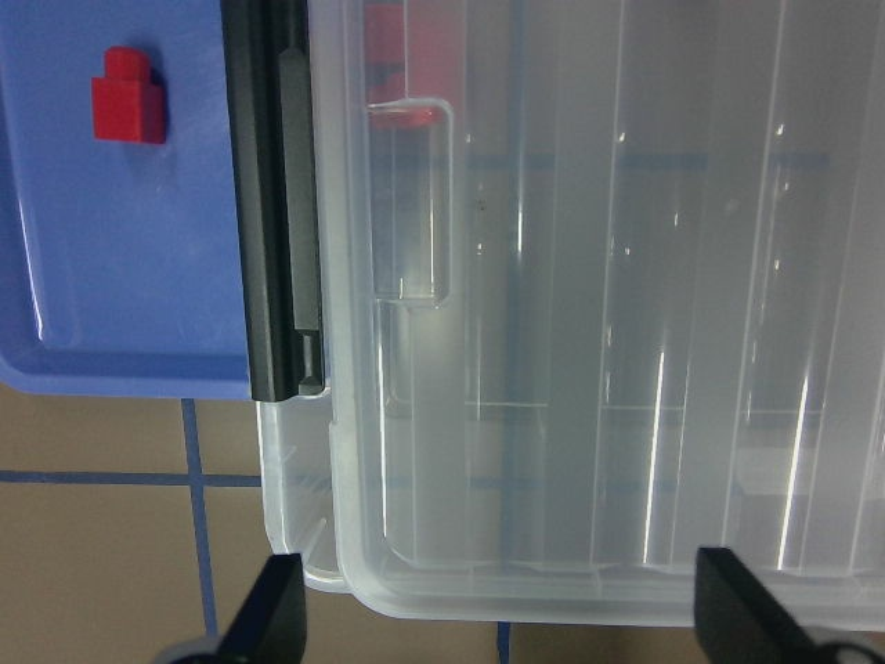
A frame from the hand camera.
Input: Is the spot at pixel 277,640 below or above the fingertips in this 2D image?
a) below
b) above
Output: a
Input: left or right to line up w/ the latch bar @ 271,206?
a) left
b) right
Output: a
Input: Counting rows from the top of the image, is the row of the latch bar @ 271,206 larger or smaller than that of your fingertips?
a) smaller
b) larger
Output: a
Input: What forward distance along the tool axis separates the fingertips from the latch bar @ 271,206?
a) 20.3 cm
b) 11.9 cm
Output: b
